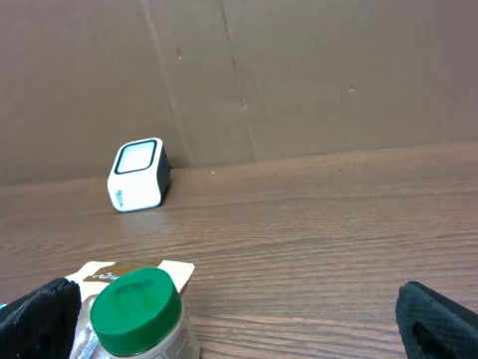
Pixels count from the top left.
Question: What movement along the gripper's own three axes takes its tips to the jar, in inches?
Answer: left: 2.9; down: 4.4; forward: 3.5

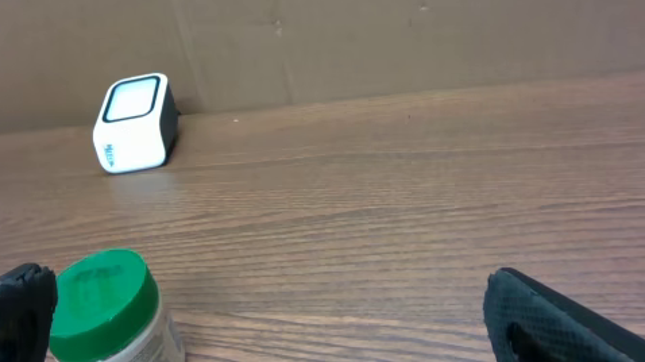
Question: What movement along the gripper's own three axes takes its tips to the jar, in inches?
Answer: left: 3.5; down: 5.1; forward: 3.7

